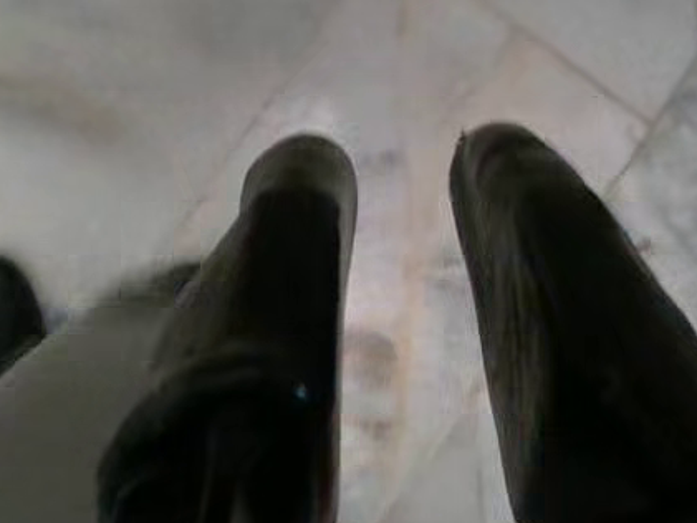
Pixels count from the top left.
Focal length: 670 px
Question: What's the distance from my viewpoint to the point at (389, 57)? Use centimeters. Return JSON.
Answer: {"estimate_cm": 64.3}

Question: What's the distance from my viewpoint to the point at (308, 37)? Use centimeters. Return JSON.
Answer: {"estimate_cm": 63.4}

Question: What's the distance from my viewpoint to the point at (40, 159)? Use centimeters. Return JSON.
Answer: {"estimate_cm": 63.5}

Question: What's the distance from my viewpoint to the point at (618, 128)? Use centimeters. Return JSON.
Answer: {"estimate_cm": 67.3}

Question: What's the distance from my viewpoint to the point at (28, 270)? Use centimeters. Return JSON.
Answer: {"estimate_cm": 64.8}

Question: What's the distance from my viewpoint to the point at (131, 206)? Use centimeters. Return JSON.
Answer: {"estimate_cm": 64.6}

